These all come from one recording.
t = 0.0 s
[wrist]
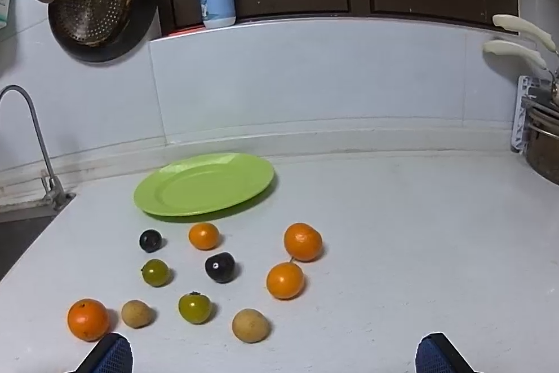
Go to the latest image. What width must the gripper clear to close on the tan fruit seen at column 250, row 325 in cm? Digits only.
3.1
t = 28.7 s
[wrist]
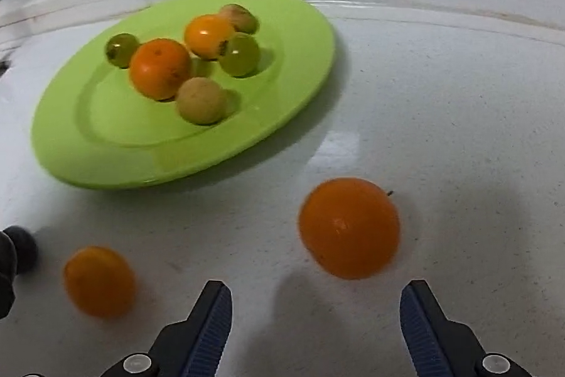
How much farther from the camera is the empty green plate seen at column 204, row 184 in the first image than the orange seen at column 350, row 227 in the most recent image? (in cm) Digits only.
41.0
